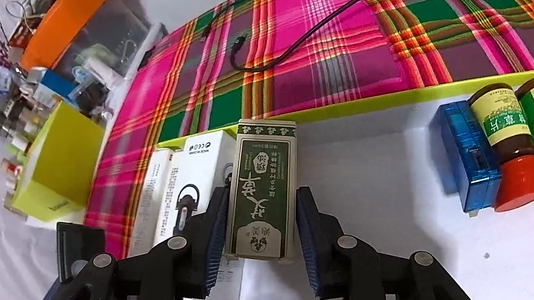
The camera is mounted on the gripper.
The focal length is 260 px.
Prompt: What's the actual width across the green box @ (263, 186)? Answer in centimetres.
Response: ~3.0 centimetres

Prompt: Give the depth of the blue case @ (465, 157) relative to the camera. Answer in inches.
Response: ~3.1 inches

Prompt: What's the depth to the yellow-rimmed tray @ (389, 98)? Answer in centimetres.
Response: ~11.3 centimetres

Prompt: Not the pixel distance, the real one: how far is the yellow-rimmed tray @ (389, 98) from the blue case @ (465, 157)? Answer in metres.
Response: ~0.048 metres

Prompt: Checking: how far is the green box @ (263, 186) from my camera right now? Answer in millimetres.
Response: ~117 millimetres

